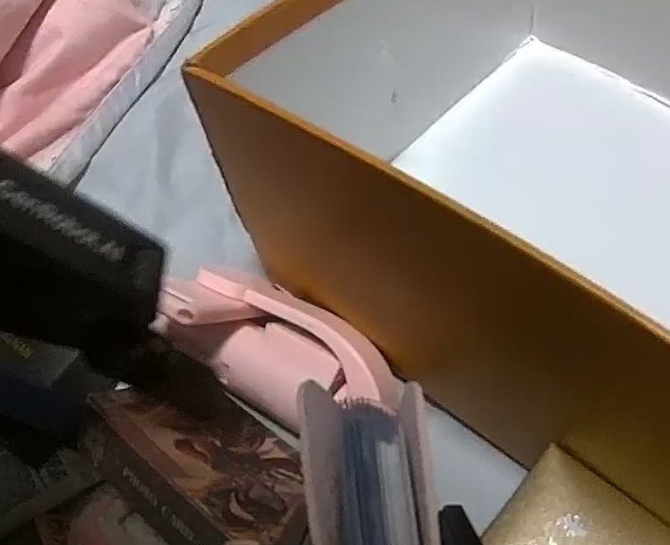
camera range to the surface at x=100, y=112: 34.9 cm
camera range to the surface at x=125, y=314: 15.3 cm
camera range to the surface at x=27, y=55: 33.4 cm
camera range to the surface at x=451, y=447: 22.1 cm
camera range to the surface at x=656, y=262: 25.0 cm
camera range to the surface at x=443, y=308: 17.2 cm
